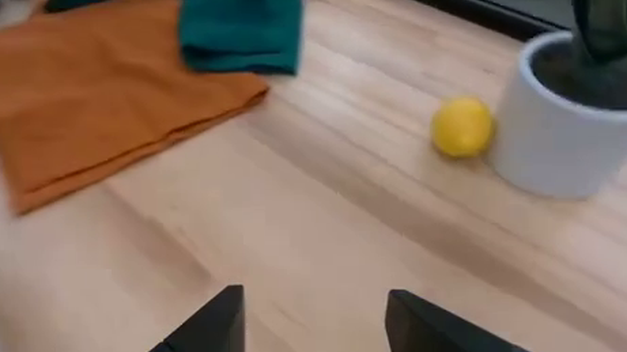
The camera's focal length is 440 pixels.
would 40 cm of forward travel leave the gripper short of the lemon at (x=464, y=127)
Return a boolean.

False

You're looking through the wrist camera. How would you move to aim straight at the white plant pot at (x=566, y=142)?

Right by 18.1 cm; up by 1.2 cm.

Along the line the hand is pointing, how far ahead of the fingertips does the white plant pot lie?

18.9 cm.

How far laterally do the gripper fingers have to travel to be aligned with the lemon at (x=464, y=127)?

Right by 13.1 cm.

